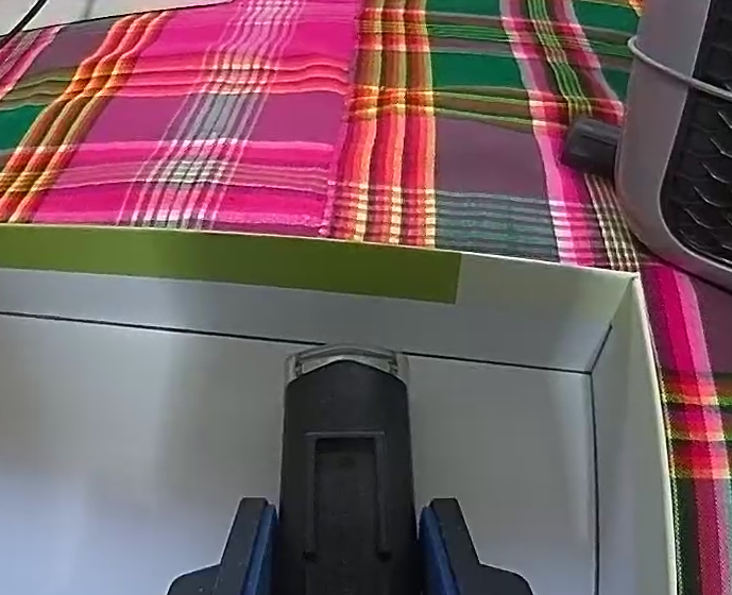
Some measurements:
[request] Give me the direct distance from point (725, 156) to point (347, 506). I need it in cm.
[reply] 11.7 cm
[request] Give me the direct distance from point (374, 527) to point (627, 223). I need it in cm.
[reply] 12.3 cm
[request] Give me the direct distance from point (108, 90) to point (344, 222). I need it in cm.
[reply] 13.3 cm
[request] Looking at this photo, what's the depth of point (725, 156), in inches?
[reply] 5.4 in
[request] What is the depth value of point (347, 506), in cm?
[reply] 10.9 cm
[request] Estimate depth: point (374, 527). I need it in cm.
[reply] 10.7 cm
